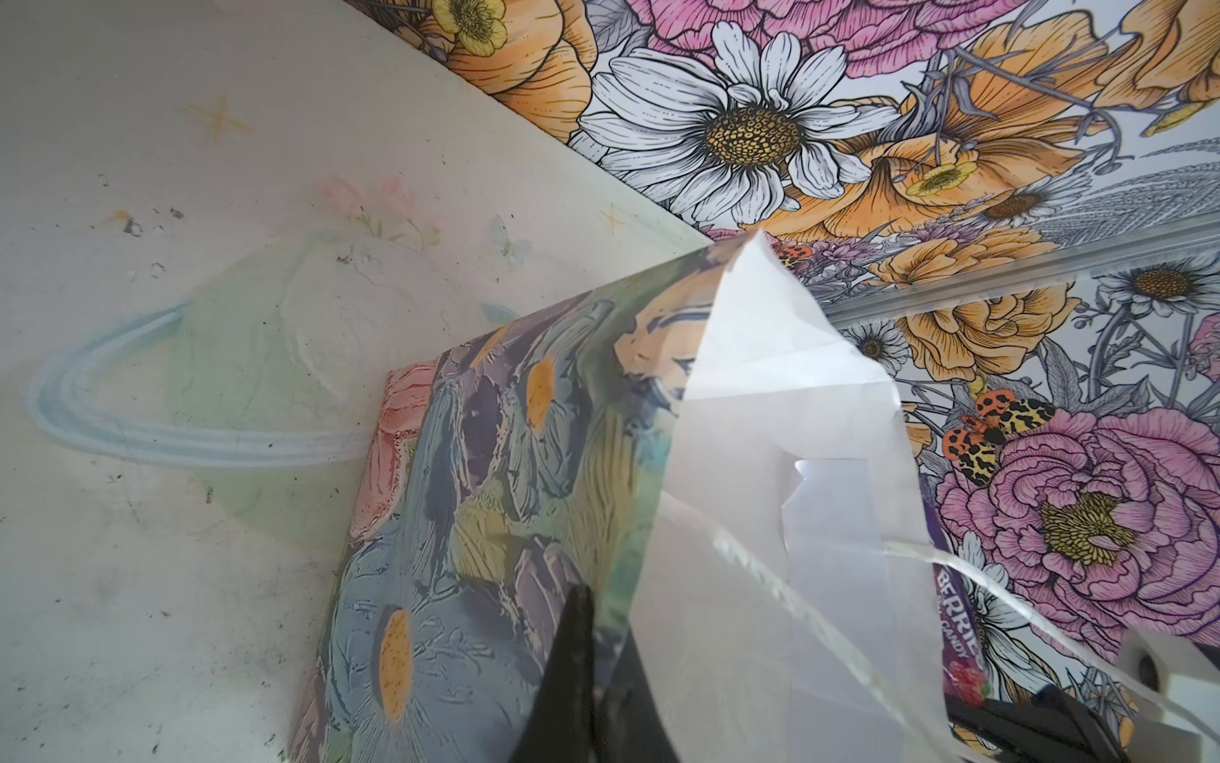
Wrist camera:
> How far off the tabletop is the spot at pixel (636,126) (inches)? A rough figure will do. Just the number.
2
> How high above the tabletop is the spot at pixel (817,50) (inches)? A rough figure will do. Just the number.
8
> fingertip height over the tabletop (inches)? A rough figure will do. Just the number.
9
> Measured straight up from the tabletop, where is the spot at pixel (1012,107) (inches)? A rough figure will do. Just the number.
12
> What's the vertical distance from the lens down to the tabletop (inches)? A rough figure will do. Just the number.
12
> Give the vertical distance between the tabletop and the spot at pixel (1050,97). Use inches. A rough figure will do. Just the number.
13
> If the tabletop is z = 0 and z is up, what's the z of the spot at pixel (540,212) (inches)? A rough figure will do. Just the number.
0
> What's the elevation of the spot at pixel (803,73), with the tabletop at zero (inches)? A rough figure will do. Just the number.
8
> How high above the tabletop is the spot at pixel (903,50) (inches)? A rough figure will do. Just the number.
10
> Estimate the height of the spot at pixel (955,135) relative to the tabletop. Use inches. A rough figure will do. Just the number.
11
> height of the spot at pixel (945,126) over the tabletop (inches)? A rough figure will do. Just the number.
10
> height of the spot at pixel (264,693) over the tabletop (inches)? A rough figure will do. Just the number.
0
